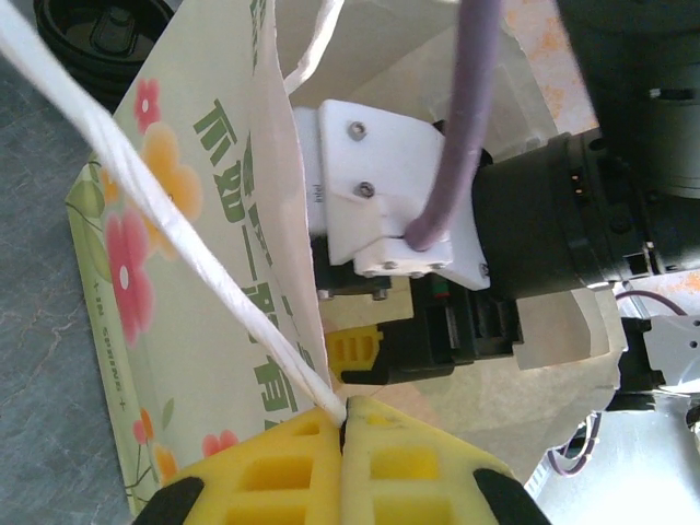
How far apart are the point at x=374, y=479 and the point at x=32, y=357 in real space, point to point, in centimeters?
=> ~29.2cm
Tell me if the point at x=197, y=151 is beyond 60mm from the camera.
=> yep
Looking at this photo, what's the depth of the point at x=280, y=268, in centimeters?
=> ~10.4cm
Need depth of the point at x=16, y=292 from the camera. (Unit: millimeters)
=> ~276mm
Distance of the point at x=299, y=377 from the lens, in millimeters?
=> ~89mm
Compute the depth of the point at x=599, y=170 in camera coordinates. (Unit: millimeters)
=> ~139mm
